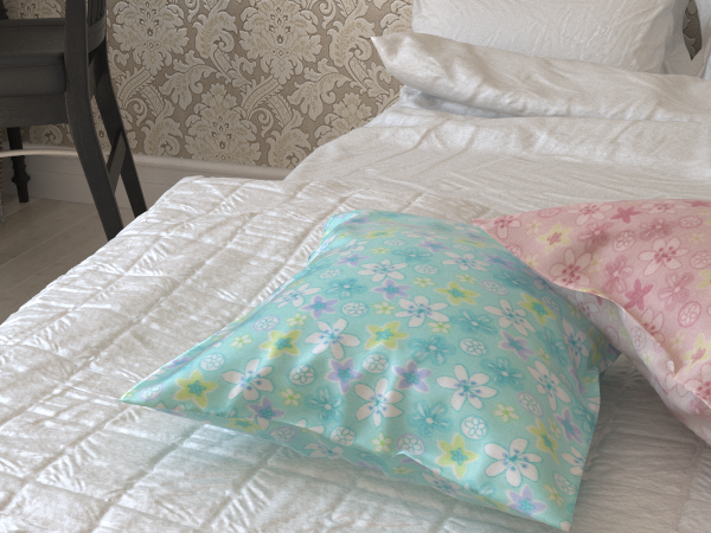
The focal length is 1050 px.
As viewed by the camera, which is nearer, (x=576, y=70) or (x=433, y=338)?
(x=433, y=338)

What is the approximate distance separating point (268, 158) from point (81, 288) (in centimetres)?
155

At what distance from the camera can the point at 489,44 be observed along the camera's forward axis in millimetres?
1992

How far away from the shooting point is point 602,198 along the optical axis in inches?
58.1

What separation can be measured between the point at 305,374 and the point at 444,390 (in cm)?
11

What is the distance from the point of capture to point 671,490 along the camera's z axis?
2.66 ft

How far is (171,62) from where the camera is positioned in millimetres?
2701

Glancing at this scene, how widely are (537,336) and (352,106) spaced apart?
1770mm

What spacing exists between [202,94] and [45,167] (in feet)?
1.87

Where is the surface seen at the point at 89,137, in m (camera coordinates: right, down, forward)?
(-0.52, -0.25, 2.08)

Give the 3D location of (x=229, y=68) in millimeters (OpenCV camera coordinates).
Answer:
(-320, -503, 2643)

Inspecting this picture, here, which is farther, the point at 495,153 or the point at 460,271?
the point at 495,153

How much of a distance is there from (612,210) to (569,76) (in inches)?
39.0

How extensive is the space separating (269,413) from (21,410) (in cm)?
26

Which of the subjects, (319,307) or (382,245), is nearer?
(319,307)

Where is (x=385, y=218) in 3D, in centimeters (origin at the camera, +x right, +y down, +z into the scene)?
(3, -5, 106)

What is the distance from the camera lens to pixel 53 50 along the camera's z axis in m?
2.14

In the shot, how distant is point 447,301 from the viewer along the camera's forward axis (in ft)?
2.79

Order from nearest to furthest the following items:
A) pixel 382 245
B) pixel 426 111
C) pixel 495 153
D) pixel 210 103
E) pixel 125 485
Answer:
pixel 125 485, pixel 382 245, pixel 495 153, pixel 426 111, pixel 210 103

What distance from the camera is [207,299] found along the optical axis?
3.74 feet

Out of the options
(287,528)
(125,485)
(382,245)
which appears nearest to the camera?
(287,528)

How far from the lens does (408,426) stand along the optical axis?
80cm

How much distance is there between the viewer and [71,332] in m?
1.07
